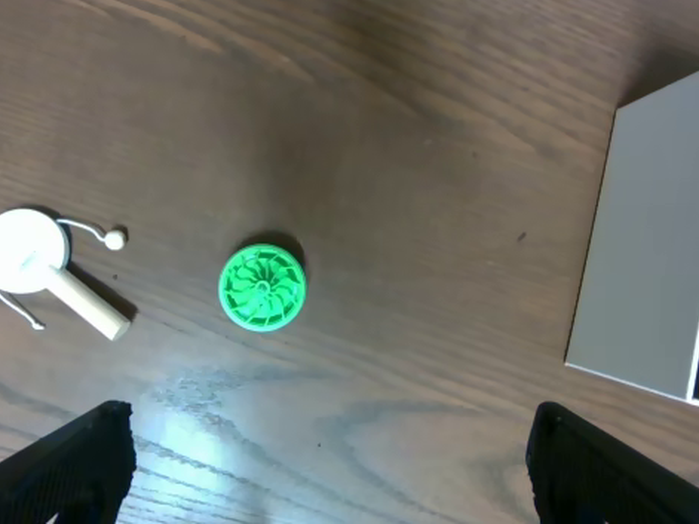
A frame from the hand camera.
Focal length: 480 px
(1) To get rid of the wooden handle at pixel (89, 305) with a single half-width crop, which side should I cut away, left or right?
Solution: left
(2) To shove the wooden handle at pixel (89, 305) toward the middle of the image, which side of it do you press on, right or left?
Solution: left
